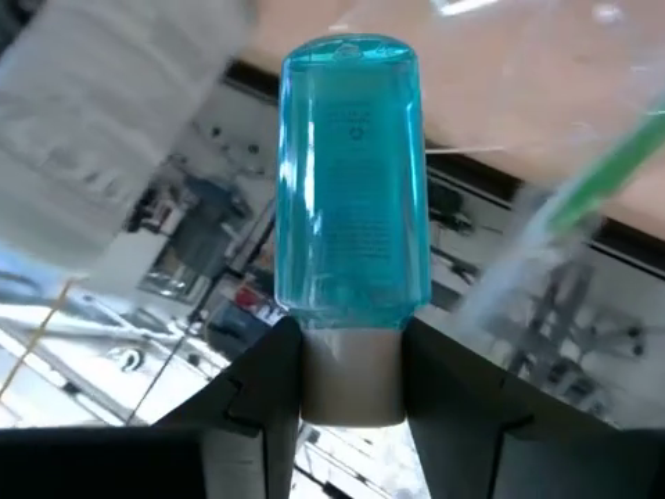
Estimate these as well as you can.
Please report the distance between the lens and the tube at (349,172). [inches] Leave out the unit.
3.8
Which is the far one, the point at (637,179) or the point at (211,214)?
point at (211,214)
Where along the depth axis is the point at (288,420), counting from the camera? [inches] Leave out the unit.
3.1
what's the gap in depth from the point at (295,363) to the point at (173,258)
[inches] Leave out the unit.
144.5
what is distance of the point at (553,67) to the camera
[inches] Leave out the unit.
8.7
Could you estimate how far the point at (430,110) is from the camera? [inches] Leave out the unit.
12.0
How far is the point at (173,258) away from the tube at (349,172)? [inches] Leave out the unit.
153.7
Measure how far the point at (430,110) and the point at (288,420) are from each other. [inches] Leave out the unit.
10.6
